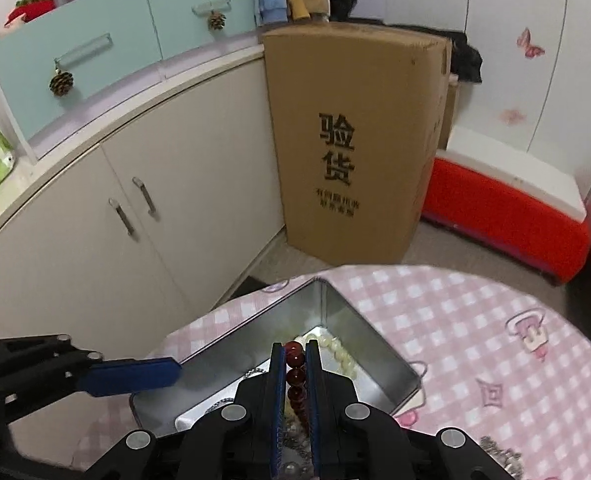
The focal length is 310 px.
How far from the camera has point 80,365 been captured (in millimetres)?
113

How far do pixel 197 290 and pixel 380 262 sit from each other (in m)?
0.61

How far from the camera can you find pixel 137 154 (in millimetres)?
560

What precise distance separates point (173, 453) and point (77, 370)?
0.295 feet

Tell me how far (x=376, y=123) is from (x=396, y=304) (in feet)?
1.91

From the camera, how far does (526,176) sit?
91.2 cm

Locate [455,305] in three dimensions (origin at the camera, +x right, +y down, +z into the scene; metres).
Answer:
(0.142, 0.054, 0.241)

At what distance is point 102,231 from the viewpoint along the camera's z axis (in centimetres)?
54.3

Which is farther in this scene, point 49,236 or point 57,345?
point 49,236

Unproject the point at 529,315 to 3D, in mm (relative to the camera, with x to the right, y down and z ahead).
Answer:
(223, 62, 222)

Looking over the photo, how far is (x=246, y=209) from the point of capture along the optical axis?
967 mm

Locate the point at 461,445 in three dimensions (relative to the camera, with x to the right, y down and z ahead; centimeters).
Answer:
(4.2, 4.9, 5.5)

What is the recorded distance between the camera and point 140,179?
0.59 metres

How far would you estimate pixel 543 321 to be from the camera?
215 millimetres

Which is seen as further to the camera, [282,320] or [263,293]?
[263,293]

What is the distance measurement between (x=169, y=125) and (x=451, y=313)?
637 millimetres

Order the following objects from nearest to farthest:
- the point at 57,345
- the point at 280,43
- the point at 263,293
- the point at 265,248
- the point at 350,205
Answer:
the point at 57,345 < the point at 263,293 < the point at 280,43 < the point at 350,205 < the point at 265,248

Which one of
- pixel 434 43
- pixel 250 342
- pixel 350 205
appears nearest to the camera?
pixel 250 342

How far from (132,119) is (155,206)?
0.700 ft

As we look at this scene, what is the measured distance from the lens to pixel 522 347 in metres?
0.20

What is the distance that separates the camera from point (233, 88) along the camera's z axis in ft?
2.35

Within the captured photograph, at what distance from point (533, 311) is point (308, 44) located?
0.71m

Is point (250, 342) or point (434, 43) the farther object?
point (434, 43)
